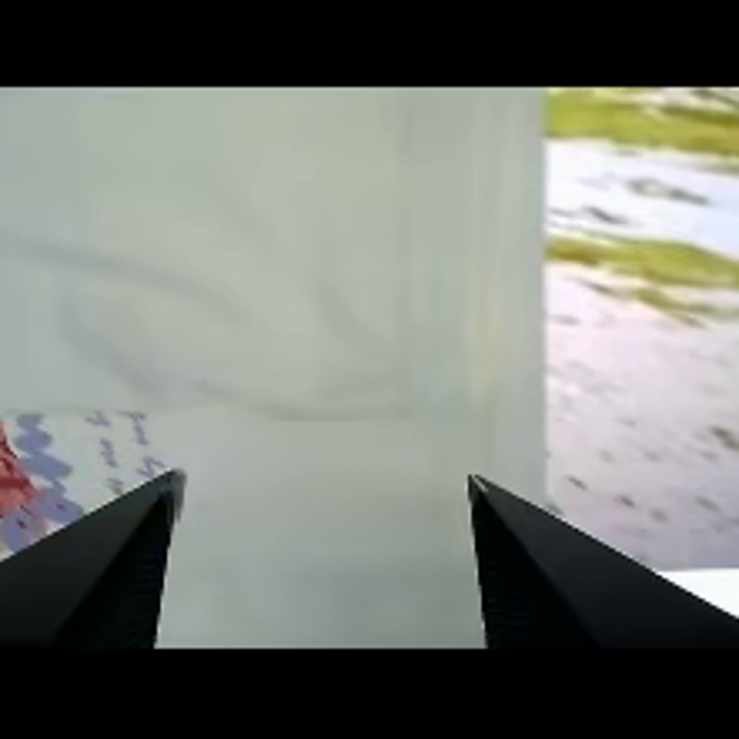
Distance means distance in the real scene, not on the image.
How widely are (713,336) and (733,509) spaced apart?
0.219ft

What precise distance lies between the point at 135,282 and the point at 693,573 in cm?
24.4

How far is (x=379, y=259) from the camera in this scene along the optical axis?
0.934 ft

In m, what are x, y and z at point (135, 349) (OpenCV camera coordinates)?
(-0.096, -0.008, 0.309)

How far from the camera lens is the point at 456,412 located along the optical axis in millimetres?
297

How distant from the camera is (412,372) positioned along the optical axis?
0.967ft

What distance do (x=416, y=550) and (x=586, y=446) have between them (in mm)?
80

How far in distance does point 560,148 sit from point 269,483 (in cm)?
16.8

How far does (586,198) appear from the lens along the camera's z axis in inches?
10.62

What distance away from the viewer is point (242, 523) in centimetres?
32.2

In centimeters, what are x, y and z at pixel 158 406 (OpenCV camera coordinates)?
(-8.8, 1.5, 31.4)

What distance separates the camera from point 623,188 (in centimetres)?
26.7

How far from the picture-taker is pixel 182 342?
30.5 cm

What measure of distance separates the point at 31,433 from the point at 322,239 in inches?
6.06

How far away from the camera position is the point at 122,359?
1.019ft

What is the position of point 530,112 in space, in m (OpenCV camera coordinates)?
(0.053, -0.086, 0.265)

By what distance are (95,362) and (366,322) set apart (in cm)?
11.5

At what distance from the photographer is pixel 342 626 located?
32.7cm
